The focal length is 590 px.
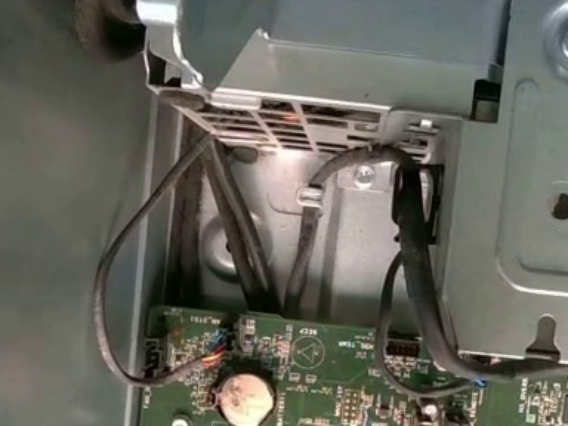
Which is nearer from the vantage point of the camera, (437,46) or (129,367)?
(437,46)

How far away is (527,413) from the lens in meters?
0.20

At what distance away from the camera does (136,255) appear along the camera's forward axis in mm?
211

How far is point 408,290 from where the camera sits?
0.14m

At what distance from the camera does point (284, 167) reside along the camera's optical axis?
235 millimetres

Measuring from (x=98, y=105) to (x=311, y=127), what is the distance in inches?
2.39

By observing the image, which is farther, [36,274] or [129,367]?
[129,367]

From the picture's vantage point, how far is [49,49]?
149 mm

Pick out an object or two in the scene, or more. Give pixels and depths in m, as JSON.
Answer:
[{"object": "coin battery", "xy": [243, 394], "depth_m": 0.209}, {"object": "metal drive bracket", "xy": [558, 163], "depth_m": 0.126}]

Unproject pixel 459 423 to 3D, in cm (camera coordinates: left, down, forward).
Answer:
(-6.3, 7.6, 19.9)

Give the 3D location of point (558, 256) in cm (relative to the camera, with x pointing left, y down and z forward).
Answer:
(-6.2, 1.0, 12.5)

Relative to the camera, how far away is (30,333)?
14.9 cm

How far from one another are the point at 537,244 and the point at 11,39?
4.80 inches

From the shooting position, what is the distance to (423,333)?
14.0cm

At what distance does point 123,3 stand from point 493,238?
9.6cm

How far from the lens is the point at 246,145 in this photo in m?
0.23

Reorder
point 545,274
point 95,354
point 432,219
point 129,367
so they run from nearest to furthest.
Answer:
point 545,274, point 432,219, point 95,354, point 129,367

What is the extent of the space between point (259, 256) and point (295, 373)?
0.05 m
